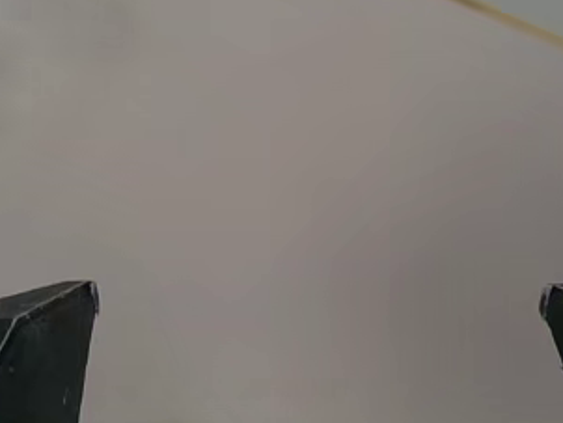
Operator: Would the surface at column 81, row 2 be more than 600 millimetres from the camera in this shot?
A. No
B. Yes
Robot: A
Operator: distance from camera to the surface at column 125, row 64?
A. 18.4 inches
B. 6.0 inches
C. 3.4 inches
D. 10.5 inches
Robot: D
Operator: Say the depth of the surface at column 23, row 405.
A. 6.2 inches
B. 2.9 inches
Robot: B
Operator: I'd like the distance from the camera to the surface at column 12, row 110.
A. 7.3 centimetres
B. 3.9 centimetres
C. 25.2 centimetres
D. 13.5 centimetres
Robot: C
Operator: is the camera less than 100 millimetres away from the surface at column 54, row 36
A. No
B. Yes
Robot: A
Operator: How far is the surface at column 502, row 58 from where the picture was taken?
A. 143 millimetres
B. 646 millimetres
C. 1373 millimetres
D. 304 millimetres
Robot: D
